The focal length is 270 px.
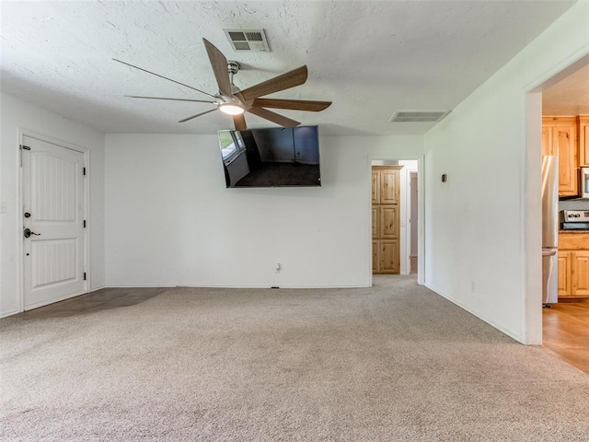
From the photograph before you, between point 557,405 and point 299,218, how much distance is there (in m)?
3.33

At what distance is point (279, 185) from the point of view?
4.06 metres

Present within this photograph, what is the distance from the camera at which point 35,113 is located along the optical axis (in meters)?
3.27

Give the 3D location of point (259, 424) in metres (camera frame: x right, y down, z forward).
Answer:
(-0.18, 1.03, 1.37)

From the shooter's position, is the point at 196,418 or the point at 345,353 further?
the point at 345,353

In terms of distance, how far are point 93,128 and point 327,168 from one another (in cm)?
362

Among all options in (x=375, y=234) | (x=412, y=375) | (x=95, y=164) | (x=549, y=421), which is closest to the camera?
(x=549, y=421)

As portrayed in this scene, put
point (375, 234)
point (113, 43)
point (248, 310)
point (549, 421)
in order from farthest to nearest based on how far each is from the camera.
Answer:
1. point (375, 234)
2. point (248, 310)
3. point (113, 43)
4. point (549, 421)

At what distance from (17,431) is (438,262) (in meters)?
4.29

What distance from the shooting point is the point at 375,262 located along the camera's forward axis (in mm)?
5488

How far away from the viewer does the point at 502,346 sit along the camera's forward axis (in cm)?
219

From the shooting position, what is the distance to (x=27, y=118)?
3.18 metres

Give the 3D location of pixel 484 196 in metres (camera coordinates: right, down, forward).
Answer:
(1.96, -0.25, 2.79)

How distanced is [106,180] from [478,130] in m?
5.21

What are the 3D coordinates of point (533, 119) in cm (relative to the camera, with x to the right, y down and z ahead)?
(196, -83, 221)

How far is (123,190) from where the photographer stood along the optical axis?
435 cm

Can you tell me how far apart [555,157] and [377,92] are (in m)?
2.30

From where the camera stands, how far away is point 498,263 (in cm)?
257

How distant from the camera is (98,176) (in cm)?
421

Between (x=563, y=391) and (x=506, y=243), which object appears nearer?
(x=563, y=391)

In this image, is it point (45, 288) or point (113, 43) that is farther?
point (45, 288)

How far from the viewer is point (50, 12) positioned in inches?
70.2

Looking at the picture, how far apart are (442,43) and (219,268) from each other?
390 centimetres
